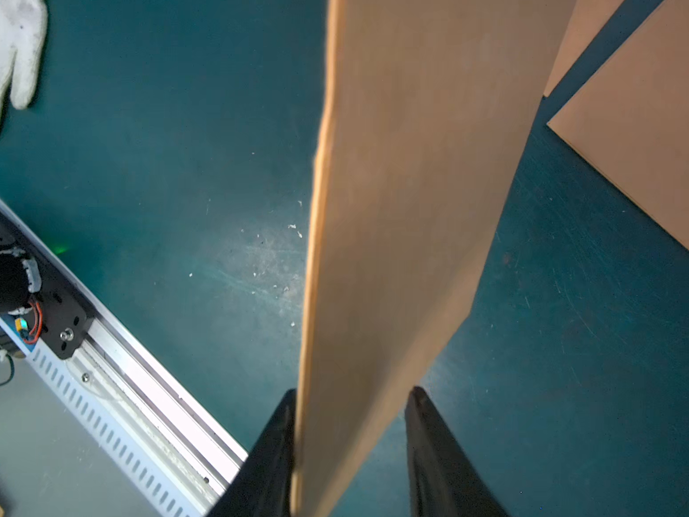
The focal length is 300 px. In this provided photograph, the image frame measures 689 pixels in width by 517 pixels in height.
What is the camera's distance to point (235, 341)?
306 millimetres

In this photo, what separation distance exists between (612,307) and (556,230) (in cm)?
6.5

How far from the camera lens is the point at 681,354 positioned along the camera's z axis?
21.1cm

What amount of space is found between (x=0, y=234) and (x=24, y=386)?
0.589 feet

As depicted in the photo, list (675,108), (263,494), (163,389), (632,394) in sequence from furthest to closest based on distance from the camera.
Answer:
(163,389), (632,394), (675,108), (263,494)

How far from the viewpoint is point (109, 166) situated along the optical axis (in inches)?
12.84

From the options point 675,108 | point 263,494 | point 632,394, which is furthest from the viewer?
point 632,394

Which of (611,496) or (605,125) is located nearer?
(605,125)

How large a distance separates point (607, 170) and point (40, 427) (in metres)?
0.648

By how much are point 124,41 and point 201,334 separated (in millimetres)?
297

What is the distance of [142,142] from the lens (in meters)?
0.311

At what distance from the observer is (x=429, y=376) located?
0.259m

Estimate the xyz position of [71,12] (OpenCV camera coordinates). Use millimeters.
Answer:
(-302, -254, 319)

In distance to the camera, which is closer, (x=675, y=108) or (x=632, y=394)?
(x=675, y=108)

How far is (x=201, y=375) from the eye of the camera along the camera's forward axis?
0.321 metres

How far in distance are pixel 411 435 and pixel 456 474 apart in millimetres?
27

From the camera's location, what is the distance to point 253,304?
0.970 ft

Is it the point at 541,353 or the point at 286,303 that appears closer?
the point at 541,353

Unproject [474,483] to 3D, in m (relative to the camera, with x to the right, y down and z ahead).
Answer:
(0.027, 0.043, 0.064)

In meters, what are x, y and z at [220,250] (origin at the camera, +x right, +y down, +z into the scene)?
(-0.123, -0.009, 0.300)

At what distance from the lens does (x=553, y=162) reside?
0.217 meters

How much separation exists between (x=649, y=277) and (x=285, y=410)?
26.6 cm

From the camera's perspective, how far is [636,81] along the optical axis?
19.7cm
